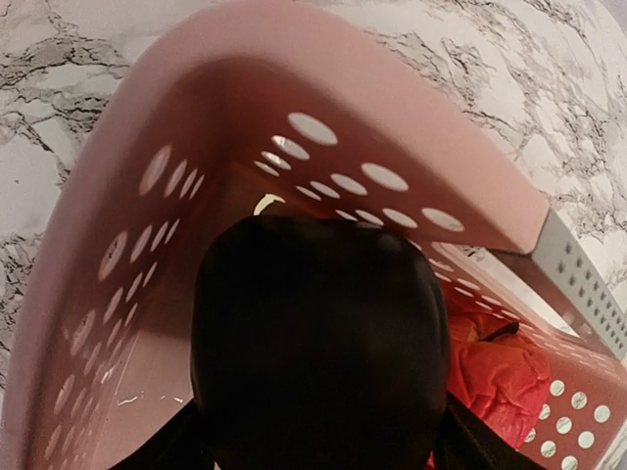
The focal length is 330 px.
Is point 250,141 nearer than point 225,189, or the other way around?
point 250,141

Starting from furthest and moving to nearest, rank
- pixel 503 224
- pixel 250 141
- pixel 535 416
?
pixel 535 416 → pixel 250 141 → pixel 503 224

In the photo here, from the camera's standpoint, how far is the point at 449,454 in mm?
75

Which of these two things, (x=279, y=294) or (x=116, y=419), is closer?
(x=279, y=294)

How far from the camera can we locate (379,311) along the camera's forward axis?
0.216ft

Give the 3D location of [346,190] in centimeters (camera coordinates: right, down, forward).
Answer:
(0.6, -1.1, 7.4)

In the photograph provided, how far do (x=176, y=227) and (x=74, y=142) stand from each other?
59 millimetres

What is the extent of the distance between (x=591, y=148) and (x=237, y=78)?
246 millimetres

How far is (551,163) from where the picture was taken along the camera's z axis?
0.160 m

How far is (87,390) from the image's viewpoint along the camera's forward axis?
2.60 inches

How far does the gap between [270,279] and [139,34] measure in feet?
0.353

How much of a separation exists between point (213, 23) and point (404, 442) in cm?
8.5

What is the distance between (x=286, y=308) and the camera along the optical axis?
6.5 cm

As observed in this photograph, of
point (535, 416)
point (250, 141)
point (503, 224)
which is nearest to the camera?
point (503, 224)

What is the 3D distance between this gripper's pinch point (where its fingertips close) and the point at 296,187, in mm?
69

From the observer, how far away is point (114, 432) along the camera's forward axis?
110 millimetres

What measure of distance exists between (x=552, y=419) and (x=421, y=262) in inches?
5.61

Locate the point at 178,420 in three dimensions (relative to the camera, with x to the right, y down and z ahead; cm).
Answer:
(-3.8, 4.8, 7.4)

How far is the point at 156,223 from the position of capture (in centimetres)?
6.4

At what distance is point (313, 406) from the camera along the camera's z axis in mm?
62

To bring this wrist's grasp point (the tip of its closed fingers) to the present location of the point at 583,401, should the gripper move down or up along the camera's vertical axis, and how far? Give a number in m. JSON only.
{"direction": "down", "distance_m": 0.029}

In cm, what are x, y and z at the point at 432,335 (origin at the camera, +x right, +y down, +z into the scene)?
(2.5, 2.1, 6.8)

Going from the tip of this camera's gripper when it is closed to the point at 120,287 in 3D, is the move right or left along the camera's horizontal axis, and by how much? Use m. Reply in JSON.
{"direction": "left", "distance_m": 0.042}

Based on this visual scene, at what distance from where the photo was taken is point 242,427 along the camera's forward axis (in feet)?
0.204

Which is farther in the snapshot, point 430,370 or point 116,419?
point 116,419

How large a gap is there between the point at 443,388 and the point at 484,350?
38 millimetres

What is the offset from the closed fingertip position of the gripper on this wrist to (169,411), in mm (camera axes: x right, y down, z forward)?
(-64, 18, 23)
